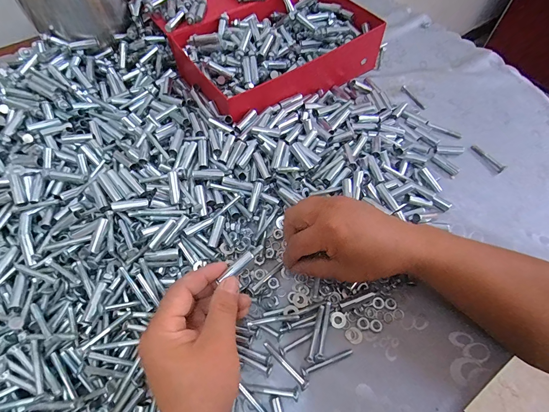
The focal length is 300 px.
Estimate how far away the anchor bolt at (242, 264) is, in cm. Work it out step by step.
Edge pixels: (219, 283), (261, 245)
Real span ~ 5.4 cm
Apparent span = sqrt((261 - 219)**2 + (283 - 245)**2) = 57 px
Distance from the camera = focal length * real span / apparent span = 300 * 5.4 / 57 = 28.4 cm
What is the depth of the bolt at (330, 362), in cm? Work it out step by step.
Edge pixels: (302, 373), (352, 350)
Real span ~ 5.6 cm
Apparent span = sqrt((352 - 302)**2 + (373 - 350)**2) = 55 px
Distance from the camera = focal length * real span / apparent span = 300 * 5.6 / 55 = 30.5 cm
